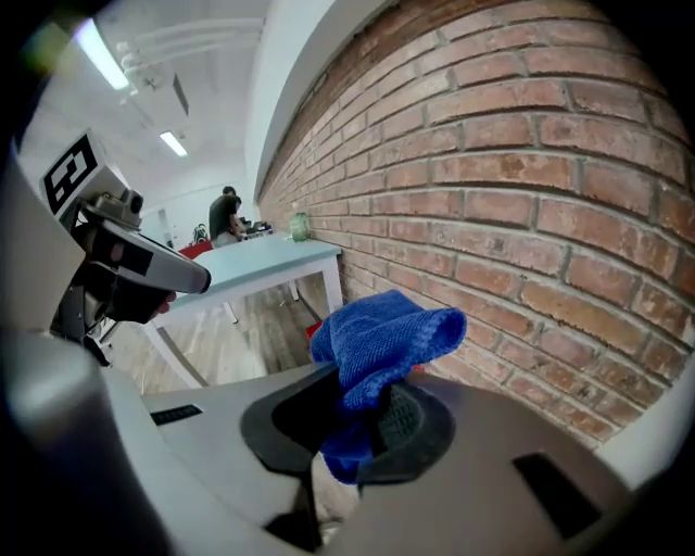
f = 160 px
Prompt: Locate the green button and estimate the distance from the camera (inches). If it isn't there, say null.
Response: null

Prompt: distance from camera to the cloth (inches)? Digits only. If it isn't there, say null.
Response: 3.2

